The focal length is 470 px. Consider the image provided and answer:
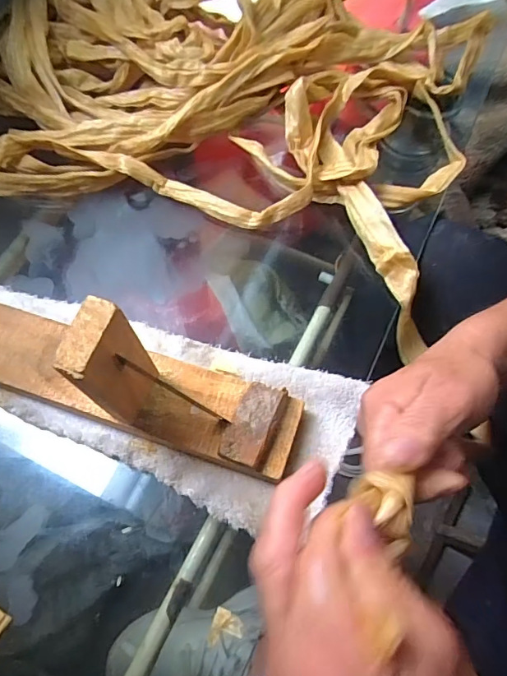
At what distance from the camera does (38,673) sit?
57.6cm

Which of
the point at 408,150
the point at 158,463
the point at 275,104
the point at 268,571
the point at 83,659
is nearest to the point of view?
the point at 268,571

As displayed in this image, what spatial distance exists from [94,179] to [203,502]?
0.994 ft

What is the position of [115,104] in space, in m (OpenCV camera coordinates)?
(-0.133, -0.221, 0.469)

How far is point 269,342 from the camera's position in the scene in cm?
54.8

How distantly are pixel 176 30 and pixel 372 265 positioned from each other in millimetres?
284

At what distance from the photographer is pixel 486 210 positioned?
75.9 cm

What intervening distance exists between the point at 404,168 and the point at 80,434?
45.3 centimetres

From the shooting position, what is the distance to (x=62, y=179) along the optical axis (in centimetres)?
43.4

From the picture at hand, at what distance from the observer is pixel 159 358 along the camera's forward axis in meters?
0.341

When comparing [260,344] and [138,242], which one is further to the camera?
[260,344]

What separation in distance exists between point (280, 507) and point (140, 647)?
0.259m

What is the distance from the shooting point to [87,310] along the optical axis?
0.244 meters

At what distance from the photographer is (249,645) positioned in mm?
490

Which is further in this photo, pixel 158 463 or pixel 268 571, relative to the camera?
pixel 158 463

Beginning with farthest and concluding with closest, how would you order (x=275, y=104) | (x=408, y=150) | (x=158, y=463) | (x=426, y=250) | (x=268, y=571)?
1. (x=408, y=150)
2. (x=275, y=104)
3. (x=426, y=250)
4. (x=158, y=463)
5. (x=268, y=571)

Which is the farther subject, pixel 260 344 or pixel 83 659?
pixel 83 659

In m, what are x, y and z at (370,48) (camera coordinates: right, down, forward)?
(0.112, -0.279, 0.495)

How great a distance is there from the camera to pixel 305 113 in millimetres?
438

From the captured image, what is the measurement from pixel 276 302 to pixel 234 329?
0.248ft

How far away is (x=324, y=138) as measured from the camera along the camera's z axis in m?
0.455

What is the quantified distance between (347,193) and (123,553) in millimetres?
560

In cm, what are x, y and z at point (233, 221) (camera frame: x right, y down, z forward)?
(-1.8, -9.9, 42.0)
